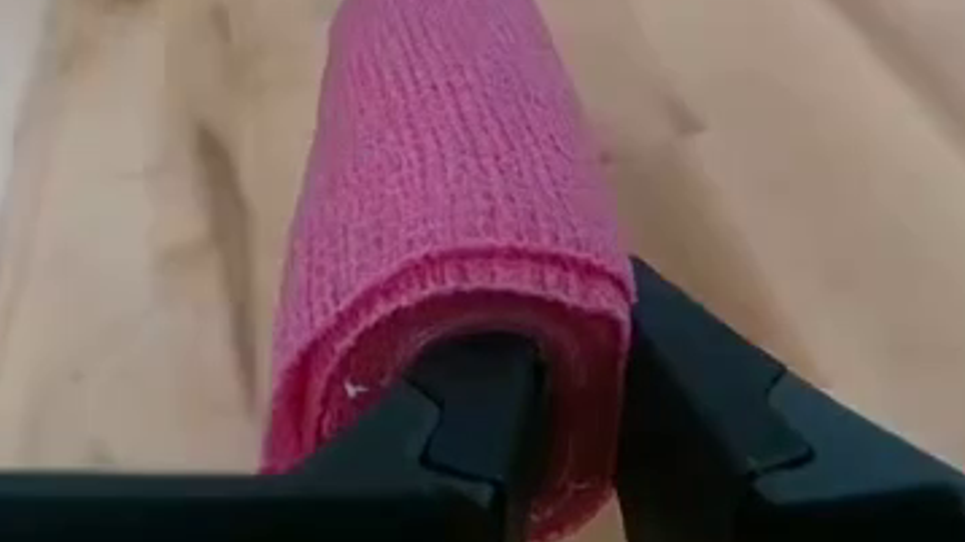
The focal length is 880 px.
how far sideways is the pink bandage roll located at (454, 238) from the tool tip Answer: 0.014 m left, roughly.
